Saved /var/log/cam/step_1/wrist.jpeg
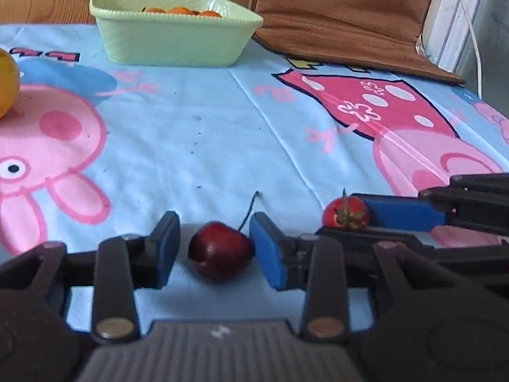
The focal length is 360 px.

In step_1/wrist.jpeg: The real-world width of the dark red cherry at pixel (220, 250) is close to 2.6 cm.
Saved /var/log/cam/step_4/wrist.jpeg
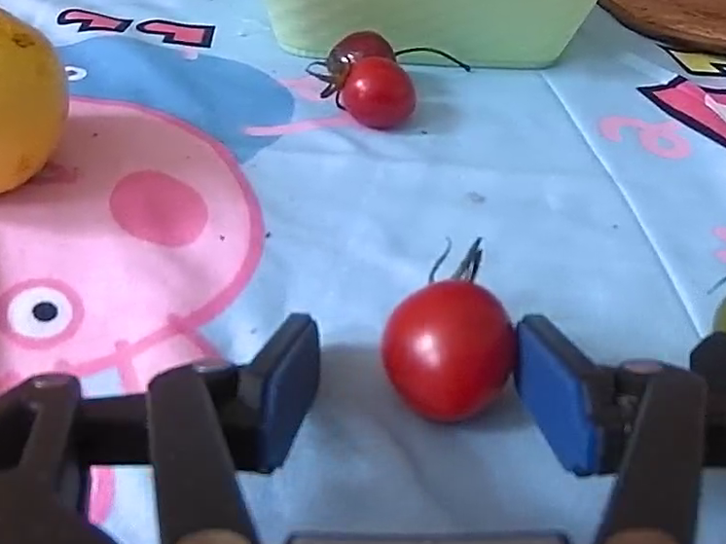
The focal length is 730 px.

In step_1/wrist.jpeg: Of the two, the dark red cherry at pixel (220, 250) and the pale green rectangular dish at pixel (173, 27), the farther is the pale green rectangular dish.
